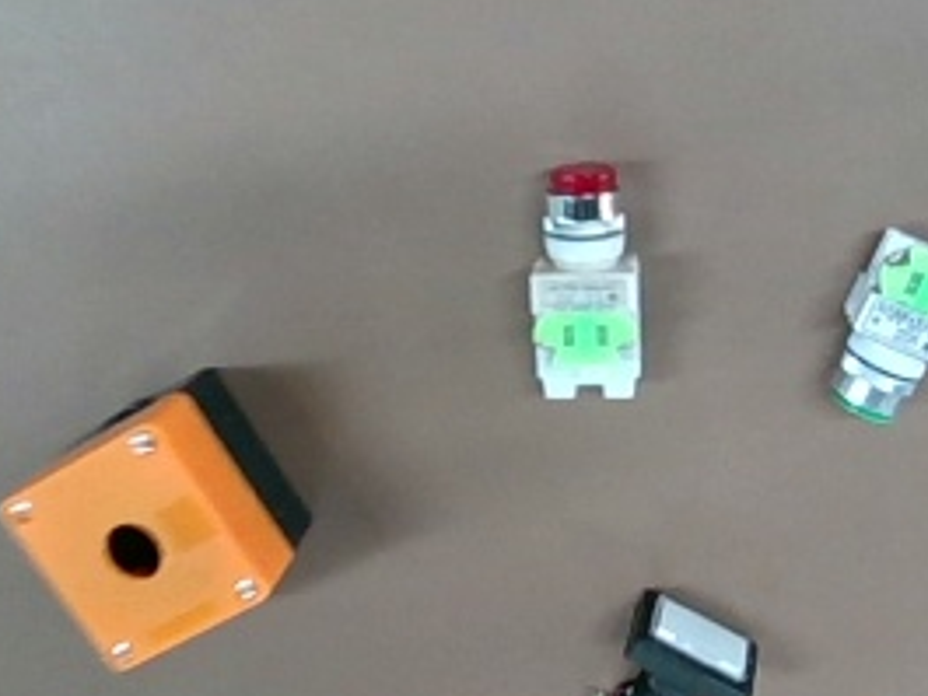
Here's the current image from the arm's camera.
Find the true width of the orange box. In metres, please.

0.093

